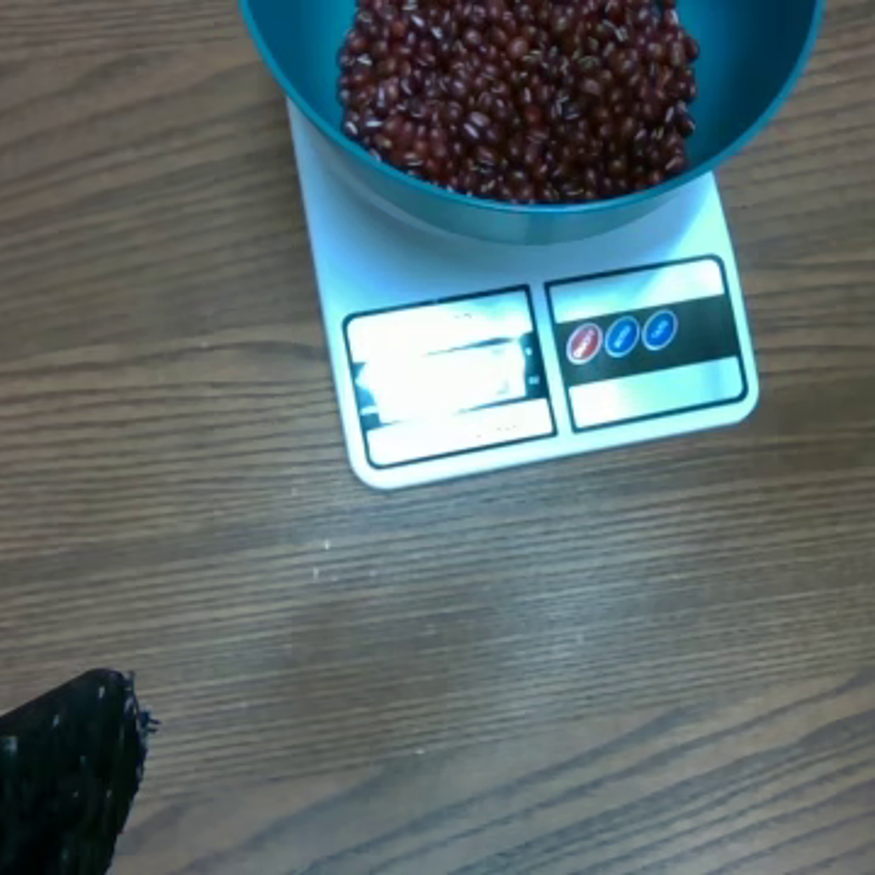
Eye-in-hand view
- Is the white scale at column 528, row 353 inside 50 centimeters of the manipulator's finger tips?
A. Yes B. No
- A.
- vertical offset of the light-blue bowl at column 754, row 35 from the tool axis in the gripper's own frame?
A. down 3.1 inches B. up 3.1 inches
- B.
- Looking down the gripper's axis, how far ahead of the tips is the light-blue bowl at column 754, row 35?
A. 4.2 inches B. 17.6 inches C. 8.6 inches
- C.
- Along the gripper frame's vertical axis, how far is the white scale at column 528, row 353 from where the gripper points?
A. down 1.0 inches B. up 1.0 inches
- A.
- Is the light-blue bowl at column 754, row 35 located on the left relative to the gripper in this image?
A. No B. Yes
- A.
